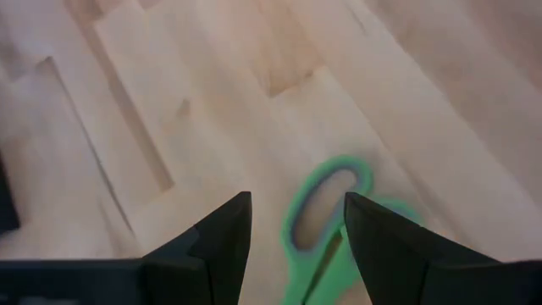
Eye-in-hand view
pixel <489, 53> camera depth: 21 cm
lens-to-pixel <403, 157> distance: 20 cm
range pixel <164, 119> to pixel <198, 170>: 6 cm
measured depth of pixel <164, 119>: 23 cm
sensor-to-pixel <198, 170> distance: 22 cm
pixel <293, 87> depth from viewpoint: 22 cm
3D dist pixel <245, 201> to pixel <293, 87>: 15 cm
